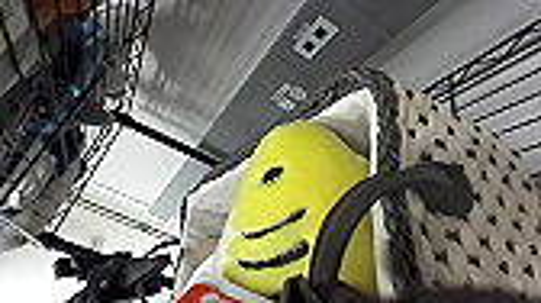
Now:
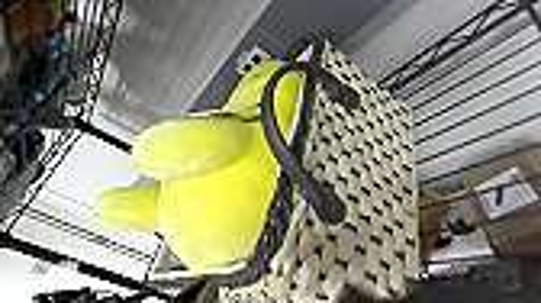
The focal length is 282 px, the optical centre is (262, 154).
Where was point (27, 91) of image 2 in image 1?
[63, 86]
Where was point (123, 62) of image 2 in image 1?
[162, 48]
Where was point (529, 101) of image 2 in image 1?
out of view
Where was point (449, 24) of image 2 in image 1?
out of view
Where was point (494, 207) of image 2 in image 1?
out of view
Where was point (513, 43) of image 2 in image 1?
out of view
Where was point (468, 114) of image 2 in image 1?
out of view
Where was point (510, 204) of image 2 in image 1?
out of view
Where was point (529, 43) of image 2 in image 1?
out of view
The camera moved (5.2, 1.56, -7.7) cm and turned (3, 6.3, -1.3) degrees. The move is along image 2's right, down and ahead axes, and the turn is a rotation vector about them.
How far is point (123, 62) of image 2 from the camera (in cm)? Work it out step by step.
In image 1: (162, 48)
Lens distortion: small
With the camera's turn undone = (162, 48) rotated by (-3, -6.3, 1.3) degrees = (130, 57)
Disparity in x = 130 - 123 = 7 px, too small to triangulate
Depth ≈ 64.0 cm
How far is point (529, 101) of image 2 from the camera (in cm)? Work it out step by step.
In image 1: out of view, so can't triangulate
Depth ≈ 49.0 cm
